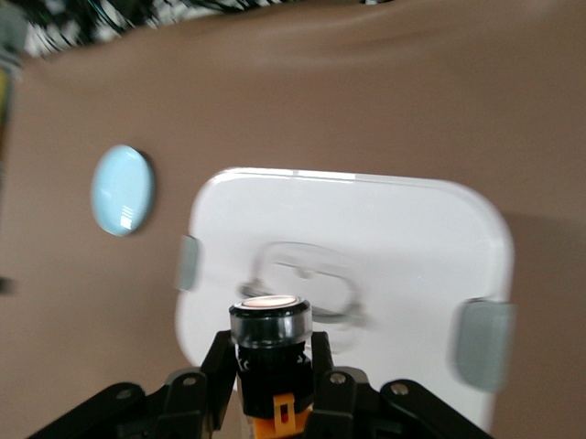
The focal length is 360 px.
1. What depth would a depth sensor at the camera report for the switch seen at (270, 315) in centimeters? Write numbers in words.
Thirteen centimetres.
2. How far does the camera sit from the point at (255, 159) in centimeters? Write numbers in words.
Fifty-eight centimetres.
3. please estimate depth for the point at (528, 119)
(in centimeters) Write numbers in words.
Thirty-nine centimetres.
